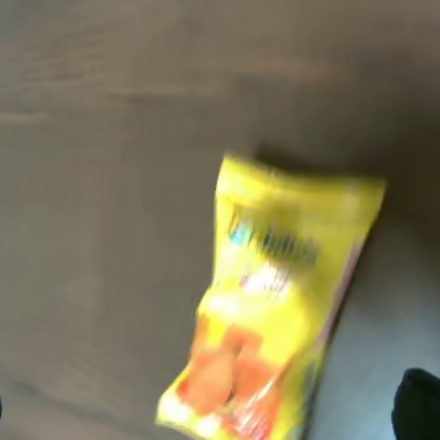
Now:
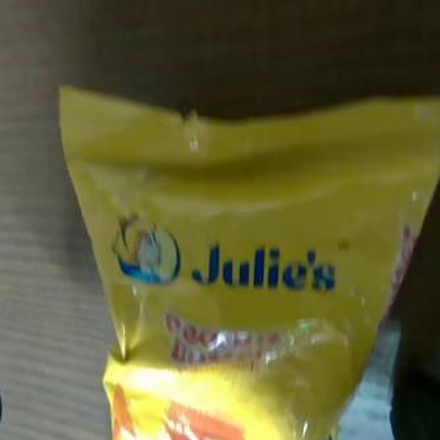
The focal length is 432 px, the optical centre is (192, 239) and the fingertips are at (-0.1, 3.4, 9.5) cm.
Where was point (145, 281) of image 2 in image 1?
[236, 243]
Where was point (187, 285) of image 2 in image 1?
[253, 247]
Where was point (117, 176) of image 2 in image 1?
[238, 192]
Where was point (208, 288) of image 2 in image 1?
[262, 250]
